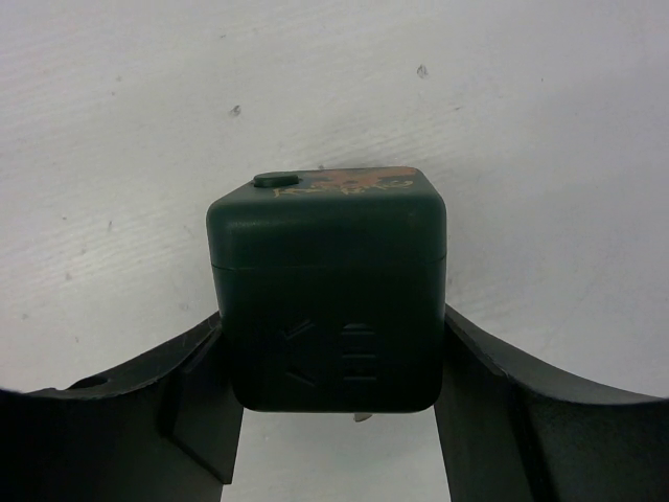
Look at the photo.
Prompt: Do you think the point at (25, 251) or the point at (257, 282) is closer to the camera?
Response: The point at (257, 282) is in front.

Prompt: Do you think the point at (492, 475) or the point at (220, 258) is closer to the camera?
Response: The point at (492, 475) is in front.

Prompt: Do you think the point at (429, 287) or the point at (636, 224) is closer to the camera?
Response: The point at (429, 287) is in front.

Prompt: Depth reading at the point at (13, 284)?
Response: I'd estimate 17.3 cm.

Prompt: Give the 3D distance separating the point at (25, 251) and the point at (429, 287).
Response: Close to 17.1 cm.

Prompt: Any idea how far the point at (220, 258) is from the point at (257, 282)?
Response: About 1.1 cm.

